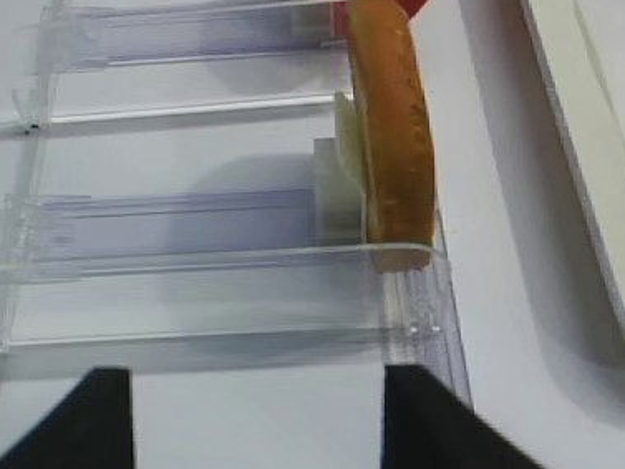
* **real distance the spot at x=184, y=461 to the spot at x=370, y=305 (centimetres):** 9.3
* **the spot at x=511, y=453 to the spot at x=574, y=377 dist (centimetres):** 22.5
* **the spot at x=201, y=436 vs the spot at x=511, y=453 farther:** spot at x=201, y=436
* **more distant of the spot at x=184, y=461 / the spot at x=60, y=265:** spot at x=60, y=265
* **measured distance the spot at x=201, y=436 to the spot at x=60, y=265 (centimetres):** 9.9
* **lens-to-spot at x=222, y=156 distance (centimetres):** 36.8
